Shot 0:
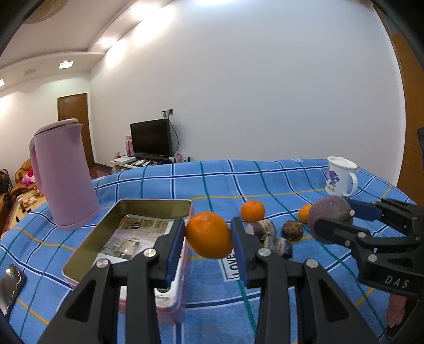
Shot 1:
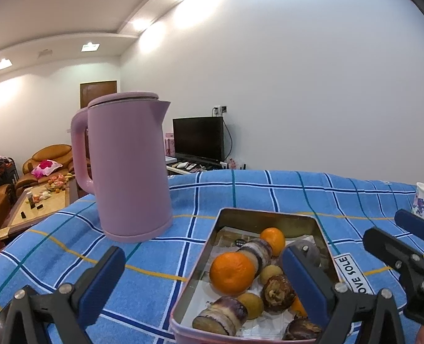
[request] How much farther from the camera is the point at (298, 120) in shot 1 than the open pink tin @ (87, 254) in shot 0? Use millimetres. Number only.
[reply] 1184
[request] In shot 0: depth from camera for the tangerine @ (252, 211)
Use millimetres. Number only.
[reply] 281
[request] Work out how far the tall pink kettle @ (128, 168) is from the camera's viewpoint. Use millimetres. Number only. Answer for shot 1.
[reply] 248
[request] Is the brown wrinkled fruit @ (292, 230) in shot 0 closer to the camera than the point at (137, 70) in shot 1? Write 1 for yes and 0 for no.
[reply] 1
